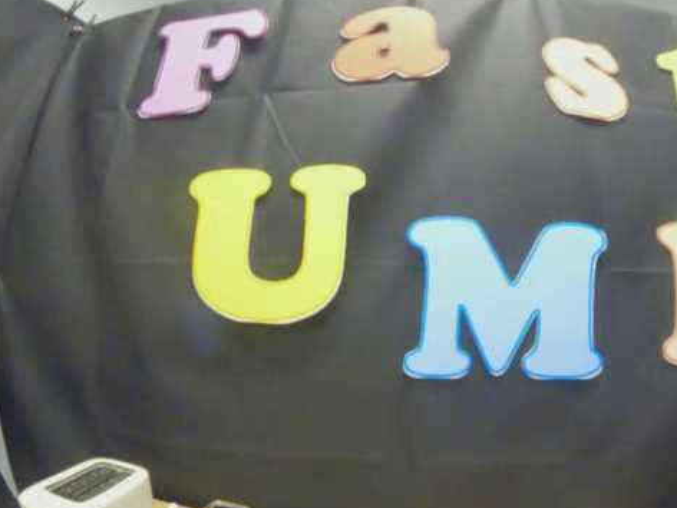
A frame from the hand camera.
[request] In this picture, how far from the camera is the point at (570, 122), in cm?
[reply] Roughly 83.3cm from the viewpoint.
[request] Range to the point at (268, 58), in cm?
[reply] It's about 96.4cm away.
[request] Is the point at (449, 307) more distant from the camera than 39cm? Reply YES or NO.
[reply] YES
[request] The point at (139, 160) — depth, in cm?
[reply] Roughly 96.9cm.
